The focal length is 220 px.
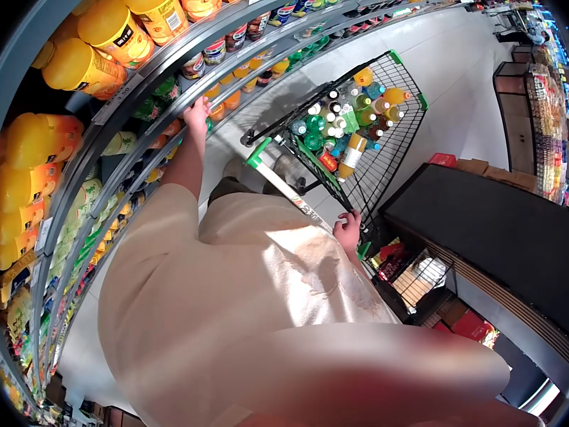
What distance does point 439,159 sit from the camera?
1.81 meters

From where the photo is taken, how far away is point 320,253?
0.36 m

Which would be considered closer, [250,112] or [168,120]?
[168,120]

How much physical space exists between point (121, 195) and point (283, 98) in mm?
1218

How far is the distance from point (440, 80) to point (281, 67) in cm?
206.8

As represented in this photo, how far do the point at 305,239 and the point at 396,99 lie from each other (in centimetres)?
103.8

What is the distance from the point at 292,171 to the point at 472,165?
1.94m

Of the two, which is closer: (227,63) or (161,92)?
(161,92)

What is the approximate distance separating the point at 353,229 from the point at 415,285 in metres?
0.97

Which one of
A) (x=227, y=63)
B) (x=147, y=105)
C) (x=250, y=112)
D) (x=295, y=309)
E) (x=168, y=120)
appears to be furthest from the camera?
(x=250, y=112)

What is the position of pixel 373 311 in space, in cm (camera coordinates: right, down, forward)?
(12.9, 14.2, 27.4)

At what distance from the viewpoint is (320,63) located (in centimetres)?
139.1

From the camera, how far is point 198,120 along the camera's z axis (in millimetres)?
534

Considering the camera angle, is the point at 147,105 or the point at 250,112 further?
the point at 250,112

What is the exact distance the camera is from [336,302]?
26.5 centimetres

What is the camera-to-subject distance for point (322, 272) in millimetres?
320

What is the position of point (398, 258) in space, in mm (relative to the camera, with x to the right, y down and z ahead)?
(1032, 402, 1761)

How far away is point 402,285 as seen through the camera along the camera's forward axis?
4.308 ft

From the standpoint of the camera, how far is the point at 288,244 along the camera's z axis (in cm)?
34.2

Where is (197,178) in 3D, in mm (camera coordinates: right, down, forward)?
(-204, -81, 477)

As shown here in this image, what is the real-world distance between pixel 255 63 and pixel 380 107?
654mm

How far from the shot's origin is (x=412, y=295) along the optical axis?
4.085 ft

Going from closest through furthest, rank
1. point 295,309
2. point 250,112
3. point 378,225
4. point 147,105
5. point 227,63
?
1. point 295,309
2. point 147,105
3. point 227,63
4. point 250,112
5. point 378,225
